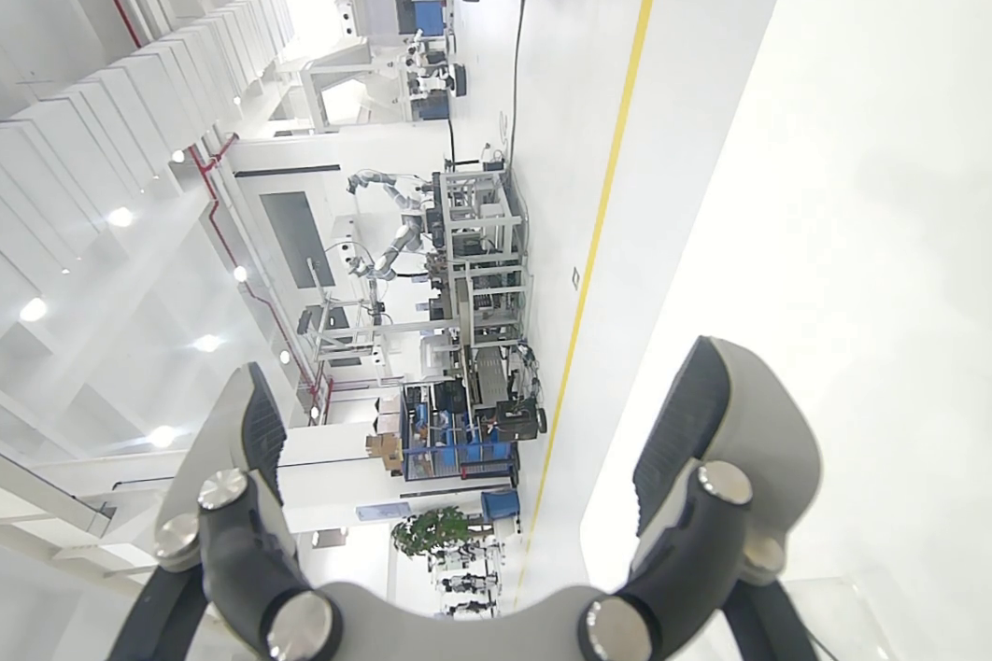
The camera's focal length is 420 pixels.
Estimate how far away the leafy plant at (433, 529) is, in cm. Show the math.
Real size: about 105.2 cm
Opposite edges: (394, 543), (466, 518)
Size in the image = sqrt((466 - 394)^2 + (543 - 518)^2) = 76 px
Distance from the camera = focal length * real size / size in the image = 420 * 105.2 / 76 = 581.4 cm
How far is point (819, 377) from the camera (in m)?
0.254
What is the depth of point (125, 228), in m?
4.588
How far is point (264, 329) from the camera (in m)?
6.988
